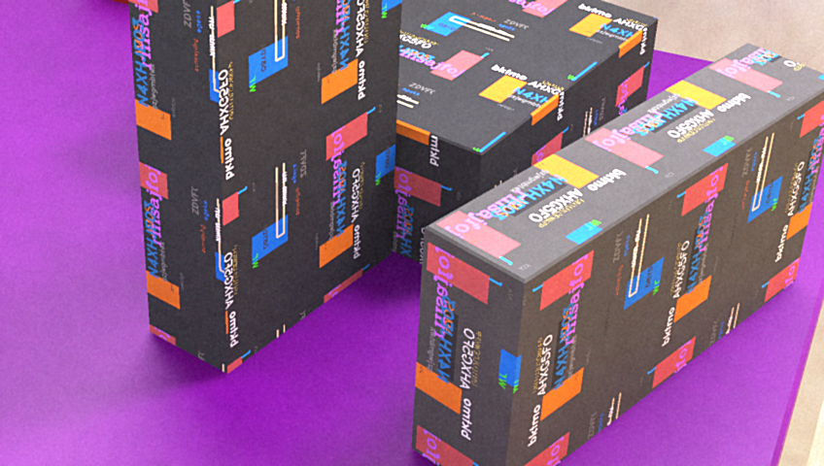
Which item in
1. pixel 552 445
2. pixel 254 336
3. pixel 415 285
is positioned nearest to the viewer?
pixel 552 445

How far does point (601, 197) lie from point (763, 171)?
85 mm

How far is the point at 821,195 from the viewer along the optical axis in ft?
2.193

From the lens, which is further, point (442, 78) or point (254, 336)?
point (442, 78)

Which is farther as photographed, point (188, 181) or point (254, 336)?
point (254, 336)

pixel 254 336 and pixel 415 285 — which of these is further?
pixel 415 285

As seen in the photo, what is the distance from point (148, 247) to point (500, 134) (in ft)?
0.447

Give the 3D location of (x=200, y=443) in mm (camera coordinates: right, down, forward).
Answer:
(-71, 70, 523)

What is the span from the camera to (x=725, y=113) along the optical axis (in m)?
0.539

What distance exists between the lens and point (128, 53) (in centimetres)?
74.6

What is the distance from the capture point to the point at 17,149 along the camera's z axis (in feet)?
2.200

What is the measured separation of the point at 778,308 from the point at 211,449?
0.226 meters

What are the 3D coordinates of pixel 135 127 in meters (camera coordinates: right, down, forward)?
(-0.122, -0.047, 0.690)

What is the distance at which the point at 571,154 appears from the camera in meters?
0.512

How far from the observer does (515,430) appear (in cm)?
48.8

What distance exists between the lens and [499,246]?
1.530 feet

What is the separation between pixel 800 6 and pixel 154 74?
393mm

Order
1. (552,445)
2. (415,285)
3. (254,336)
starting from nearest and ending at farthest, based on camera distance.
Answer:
(552,445)
(254,336)
(415,285)

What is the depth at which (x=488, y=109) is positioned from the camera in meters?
0.596

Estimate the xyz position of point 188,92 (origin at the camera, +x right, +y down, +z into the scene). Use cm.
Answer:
(-7.1, -4.5, 49.7)

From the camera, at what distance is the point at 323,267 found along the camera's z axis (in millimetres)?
579

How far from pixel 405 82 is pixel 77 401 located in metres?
0.178

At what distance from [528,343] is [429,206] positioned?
0.137m
